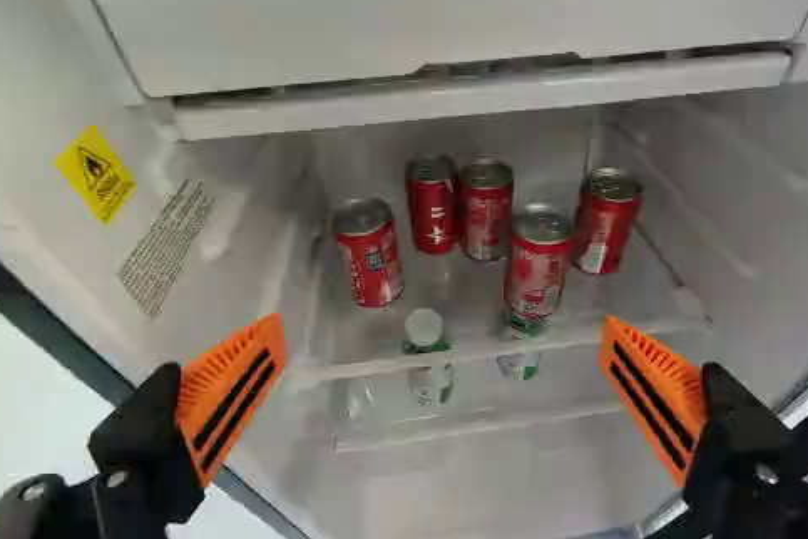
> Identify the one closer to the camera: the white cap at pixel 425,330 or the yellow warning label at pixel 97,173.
yellow warning label
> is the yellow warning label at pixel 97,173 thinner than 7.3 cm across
Yes.
